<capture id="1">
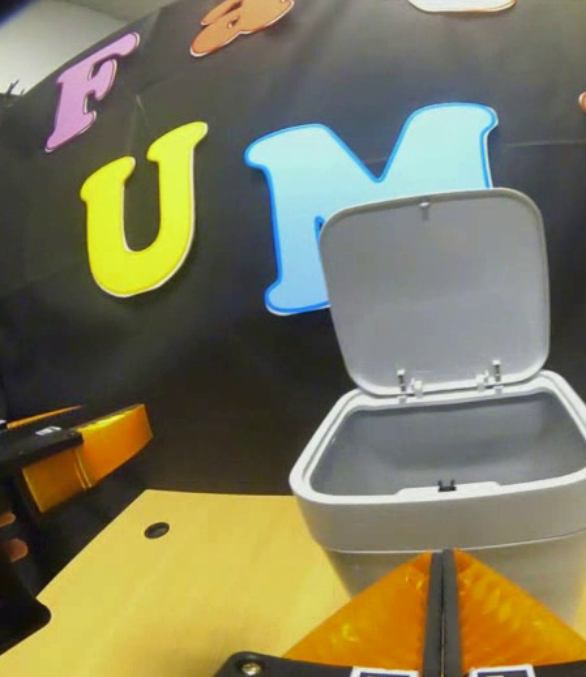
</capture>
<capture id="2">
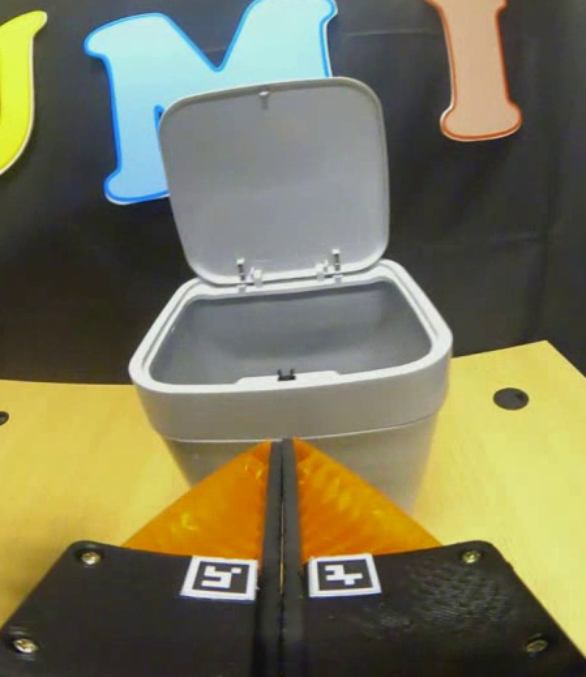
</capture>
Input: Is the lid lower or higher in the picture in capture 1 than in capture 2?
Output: lower
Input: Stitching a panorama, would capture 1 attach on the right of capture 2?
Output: no
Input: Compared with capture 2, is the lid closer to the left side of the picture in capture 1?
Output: no
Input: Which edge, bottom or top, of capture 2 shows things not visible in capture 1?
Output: bottom
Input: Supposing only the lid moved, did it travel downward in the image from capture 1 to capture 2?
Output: no
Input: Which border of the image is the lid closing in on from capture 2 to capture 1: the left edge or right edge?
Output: right edge
